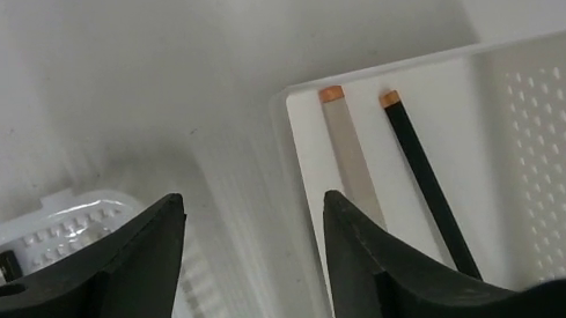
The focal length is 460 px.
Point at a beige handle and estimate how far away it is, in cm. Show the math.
Position in the image: (350, 153)
Edges: (336, 165), (364, 156)
Apparent span = sqrt((364 - 336)^2 + (165 - 156)^2) = 29 px
Real span: about 1.5 cm
Distance from the camera = focal length * real span / apparent span = 460 * 1.5 / 29 = 23.8 cm
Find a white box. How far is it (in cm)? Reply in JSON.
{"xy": [383, 74], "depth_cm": 23.7}
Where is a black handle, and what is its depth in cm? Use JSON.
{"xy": [425, 177], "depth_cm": 23.2}
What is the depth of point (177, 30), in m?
0.232
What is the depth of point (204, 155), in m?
0.237
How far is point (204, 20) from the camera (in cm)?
23.2
